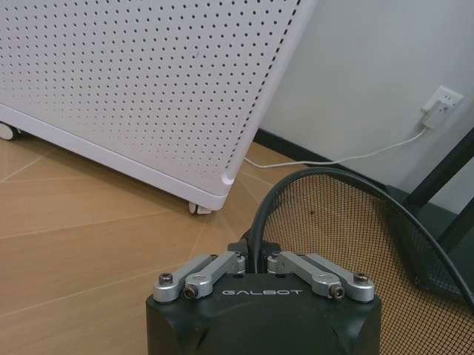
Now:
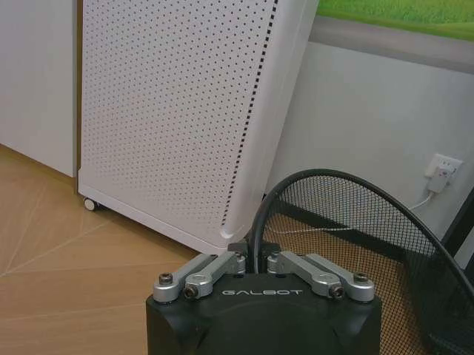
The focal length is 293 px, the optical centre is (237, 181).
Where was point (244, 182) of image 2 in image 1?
[264, 112]
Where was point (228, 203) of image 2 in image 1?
[238, 140]
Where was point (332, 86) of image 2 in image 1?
out of view
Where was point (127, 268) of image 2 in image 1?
[90, 229]
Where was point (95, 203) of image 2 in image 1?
[15, 130]
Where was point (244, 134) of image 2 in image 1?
[280, 41]
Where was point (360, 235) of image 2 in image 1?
[343, 170]
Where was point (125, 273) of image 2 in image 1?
[89, 236]
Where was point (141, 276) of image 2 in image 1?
[114, 239]
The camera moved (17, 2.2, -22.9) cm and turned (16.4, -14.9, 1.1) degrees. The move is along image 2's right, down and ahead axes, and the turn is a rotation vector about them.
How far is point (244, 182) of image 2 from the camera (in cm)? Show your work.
Match in image 1: (264, 112)
Lens distortion: small
Corrected for the turn = (264, 112) rotated by (-16.4, 14.9, -1.1) degrees = (343, 195)
Shift in x = 343 - 244 = 99 px
Pixels from centre = 343 - 237 = 106 px
Depth = (focal length × move right - pixels from centre × move ahead) / shift = (293 × 17 - 106 × (-22.9)) / 99 = (4981 - (-2427.4)) / 99 = 7408.4 / 99 = 74.8 cm
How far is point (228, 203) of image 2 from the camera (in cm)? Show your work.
Match in image 1: (238, 140)
Lens distortion: small
Corrected for the turn = (238, 140) rotated by (-16.4, 14.9, -1.1) degrees = (317, 224)
Shift in x = 317 - 228 = 89 px
Pixels from centre = 317 - 237 = 80 px
Depth = (focal length × move right - pixels from centre × move ahead) / shift = (293 × 17 - 80 × (-22.9)) / 89 = (4981 - (-1832)) / 89 = 6813 / 89 = 76.6 cm
